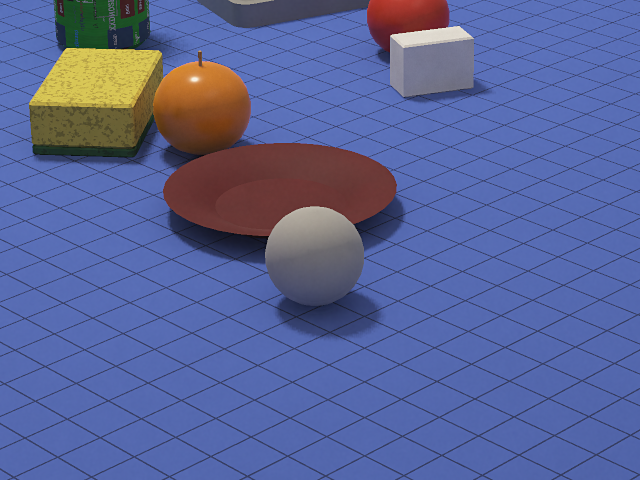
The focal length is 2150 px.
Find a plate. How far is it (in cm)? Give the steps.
Position in the image: (276, 186)
Edge pixels: (167, 203), (392, 175)
Size in pixels = sqrt((392 - 167)^2 + (203 - 175)^2) = 227 px
Physical size ≈ 14.6 cm
Depth = focal length * physical size / size in pixels = 2150 * 14.6 / 227 = 138.3 cm
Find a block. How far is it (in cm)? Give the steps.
Position in the image: (431, 61)
Edge pixels: (390, 67), (473, 56)
Size in pixels = sqrt((473 - 390)^2 + (67 - 56)^2) = 84 px
Physical size ≈ 6.0 cm
Depth = focal length * physical size / size in pixels = 2150 * 6.0 / 84 = 153.6 cm
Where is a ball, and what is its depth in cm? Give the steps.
Position in the image: (314, 256)
Edge pixels: (265, 256), (363, 256)
Size in pixels = 363 - 265 = 98 px
Physical size ≈ 5.5 cm
Depth = focal length * physical size / size in pixels = 2150 * 5.5 / 98 = 120.7 cm
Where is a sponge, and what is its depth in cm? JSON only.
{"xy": [96, 103], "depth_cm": 142.5}
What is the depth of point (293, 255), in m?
1.201
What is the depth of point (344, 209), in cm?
134.4
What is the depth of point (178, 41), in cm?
164.7
